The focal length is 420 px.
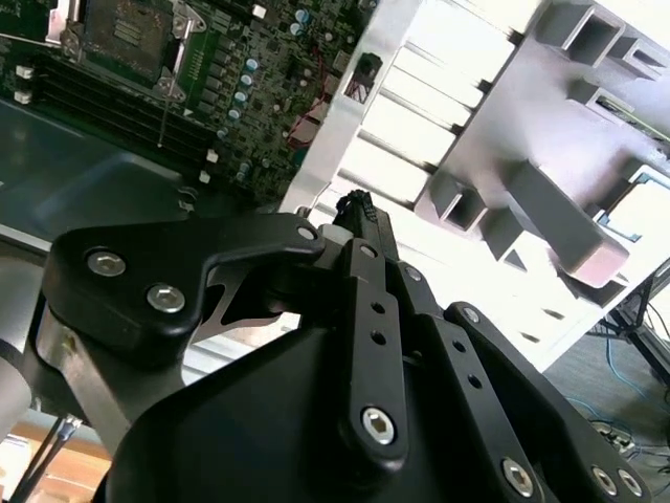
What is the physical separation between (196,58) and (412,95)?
173 mm

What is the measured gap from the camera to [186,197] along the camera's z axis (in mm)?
341

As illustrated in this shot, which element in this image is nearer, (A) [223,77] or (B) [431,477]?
(B) [431,477]

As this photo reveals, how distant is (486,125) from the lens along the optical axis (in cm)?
34.7

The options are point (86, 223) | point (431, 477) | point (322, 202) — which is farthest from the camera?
point (322, 202)

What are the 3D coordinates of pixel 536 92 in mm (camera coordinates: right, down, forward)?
(163, -125, 331)

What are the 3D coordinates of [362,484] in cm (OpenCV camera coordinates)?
(0.4, 3.5, 6.1)

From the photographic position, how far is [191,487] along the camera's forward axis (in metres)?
0.051

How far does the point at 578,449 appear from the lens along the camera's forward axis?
83 mm

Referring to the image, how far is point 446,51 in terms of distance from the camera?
32.3 centimetres

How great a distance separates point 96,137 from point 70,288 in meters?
0.335

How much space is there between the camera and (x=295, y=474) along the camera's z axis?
59 mm

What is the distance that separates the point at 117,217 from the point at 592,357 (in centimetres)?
183.4

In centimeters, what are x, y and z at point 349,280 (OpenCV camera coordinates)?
(0.4, 0.8, 10.3)

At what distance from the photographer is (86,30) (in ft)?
0.992

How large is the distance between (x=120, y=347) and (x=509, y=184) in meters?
0.366

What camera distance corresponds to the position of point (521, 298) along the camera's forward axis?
447 mm

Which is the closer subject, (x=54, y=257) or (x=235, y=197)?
(x=54, y=257)

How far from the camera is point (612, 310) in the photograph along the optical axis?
3.888ft

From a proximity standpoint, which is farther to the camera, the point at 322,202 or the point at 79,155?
the point at 322,202

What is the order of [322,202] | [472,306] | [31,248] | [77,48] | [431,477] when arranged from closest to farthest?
[431,477]
[472,306]
[31,248]
[77,48]
[322,202]

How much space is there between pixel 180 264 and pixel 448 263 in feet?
1.226

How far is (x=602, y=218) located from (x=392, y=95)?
22.1 centimetres
